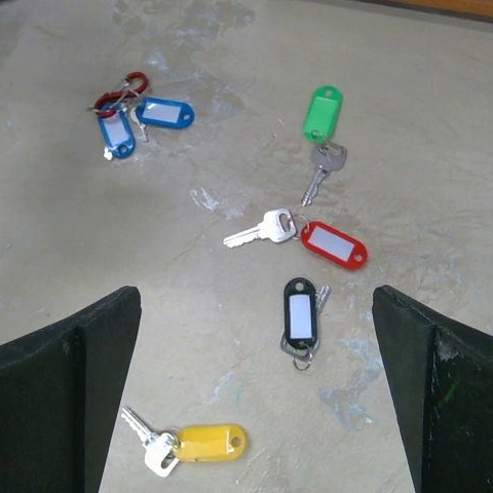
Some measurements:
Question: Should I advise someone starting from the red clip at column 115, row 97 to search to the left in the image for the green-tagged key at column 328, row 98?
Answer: No

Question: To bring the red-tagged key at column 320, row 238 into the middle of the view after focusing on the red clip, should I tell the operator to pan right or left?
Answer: Right

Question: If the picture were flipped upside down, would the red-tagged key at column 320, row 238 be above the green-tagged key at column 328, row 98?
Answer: Yes

